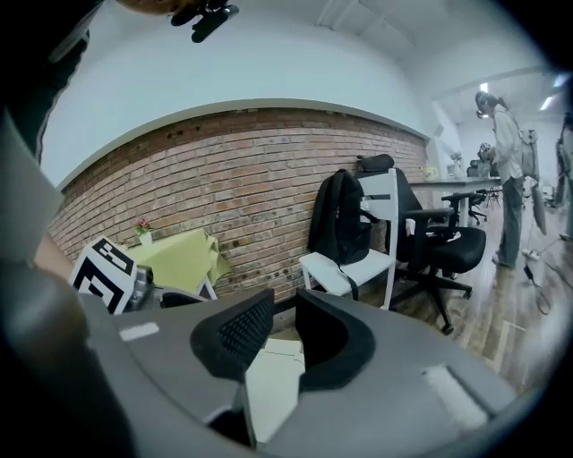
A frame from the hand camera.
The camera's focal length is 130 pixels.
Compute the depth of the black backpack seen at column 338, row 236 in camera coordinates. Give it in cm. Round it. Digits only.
67
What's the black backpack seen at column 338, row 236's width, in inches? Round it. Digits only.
14
